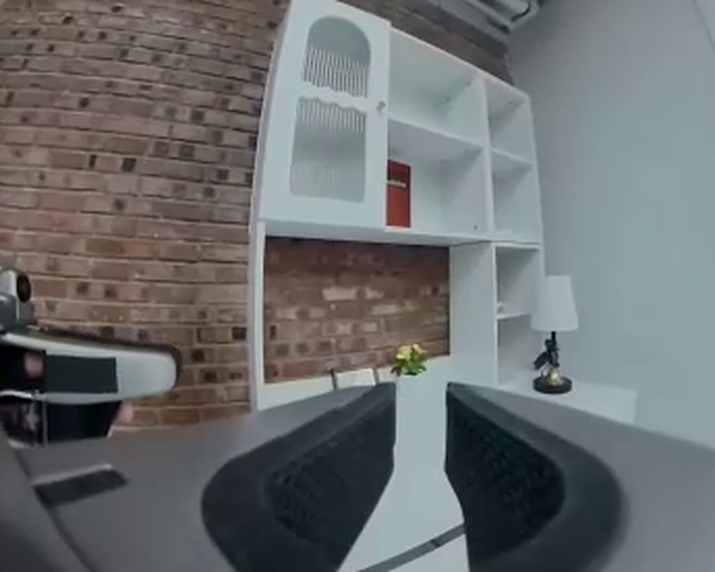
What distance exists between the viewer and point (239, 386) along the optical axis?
983mm

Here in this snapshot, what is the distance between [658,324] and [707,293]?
0.750ft

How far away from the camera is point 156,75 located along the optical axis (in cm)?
82.4

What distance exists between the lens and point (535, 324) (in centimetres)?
93.2

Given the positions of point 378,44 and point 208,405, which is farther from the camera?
point 208,405

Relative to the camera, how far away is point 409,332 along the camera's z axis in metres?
1.214

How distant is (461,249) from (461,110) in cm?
55.3

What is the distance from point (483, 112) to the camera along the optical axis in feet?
3.142

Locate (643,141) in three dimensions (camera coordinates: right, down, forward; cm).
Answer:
(114.8, -55.3, 85.0)

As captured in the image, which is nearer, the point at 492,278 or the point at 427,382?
the point at 492,278

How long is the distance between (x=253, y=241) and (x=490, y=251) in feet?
2.386

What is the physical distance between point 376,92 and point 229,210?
573 mm

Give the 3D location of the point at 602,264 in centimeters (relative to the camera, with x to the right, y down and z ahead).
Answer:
(103.4, -6.0, 108.5)

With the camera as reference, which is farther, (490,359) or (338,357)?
(338,357)

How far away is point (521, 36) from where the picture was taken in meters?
1.333

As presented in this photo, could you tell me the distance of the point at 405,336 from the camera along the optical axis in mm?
1208

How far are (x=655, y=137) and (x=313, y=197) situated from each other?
1.329 m

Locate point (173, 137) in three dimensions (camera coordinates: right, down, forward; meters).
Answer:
(-0.596, -0.436, 0.870)

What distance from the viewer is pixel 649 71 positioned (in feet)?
2.471

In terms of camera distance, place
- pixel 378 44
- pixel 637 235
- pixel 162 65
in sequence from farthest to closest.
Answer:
pixel 637 235
pixel 162 65
pixel 378 44

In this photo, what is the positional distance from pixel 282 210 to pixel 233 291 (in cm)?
40.5

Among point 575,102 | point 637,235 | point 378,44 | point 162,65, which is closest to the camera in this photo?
point 378,44

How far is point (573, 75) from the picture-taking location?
1088 mm
